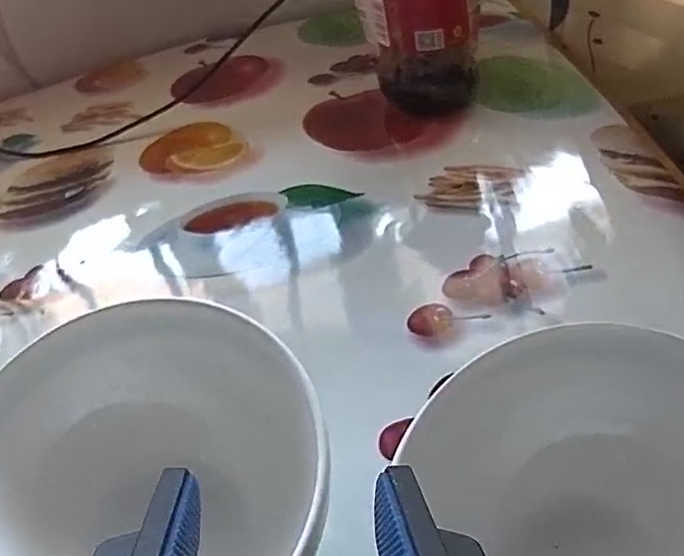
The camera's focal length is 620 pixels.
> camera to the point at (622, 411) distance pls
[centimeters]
Approximately 15.7 centimeters.
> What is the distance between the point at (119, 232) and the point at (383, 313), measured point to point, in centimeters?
It comes to 17.0 centimeters.
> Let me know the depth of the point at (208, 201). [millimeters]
Depth: 344 millimeters.
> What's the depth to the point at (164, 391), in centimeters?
It's roughly 15.7 centimeters from the lens.
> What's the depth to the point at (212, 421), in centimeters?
Maybe 14.9 centimeters.
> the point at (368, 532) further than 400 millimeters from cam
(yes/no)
no
